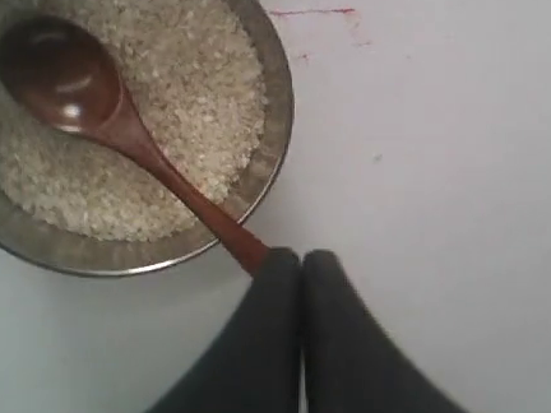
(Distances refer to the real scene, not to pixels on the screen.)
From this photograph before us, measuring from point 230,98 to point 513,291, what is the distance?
0.221 m

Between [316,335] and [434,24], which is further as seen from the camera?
[434,24]

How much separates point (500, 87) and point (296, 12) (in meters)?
0.128

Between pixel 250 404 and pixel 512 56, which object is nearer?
pixel 250 404

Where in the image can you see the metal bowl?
[86, 255]

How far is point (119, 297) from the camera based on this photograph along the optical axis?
13.08 inches

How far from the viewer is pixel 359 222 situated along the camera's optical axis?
13.96 inches

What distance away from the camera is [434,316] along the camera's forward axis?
37.6cm

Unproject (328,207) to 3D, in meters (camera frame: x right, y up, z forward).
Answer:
(0.029, 0.000, 0.350)

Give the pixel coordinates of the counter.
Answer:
[508, 134]

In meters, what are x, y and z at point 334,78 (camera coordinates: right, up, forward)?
(0.032, 0.070, 0.337)

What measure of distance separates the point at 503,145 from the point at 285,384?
319mm

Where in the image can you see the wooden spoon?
[143, 147]

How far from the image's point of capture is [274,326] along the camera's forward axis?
91mm

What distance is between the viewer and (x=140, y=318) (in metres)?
0.337

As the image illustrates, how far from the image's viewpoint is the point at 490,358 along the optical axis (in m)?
0.391

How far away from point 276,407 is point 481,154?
318 mm

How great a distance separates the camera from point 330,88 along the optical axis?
0.337 metres

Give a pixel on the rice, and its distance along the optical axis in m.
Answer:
[186, 70], 0.274 m

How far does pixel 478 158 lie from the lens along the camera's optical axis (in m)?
0.363

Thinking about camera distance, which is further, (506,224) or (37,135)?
(506,224)
